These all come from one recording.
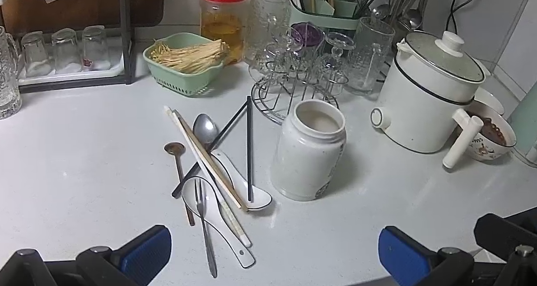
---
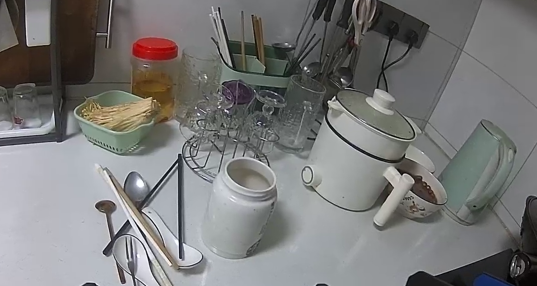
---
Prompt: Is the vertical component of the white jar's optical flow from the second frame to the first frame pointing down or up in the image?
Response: up

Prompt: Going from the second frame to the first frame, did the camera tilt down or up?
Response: down

